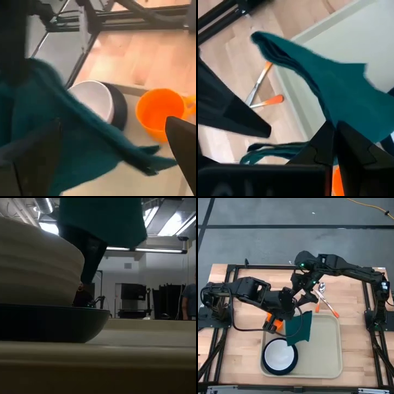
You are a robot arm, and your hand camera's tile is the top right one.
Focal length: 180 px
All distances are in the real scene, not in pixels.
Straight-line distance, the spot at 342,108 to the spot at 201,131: 57.0 cm.
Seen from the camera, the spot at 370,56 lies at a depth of 42.5 cm.
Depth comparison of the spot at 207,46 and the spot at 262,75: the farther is the spot at 207,46.
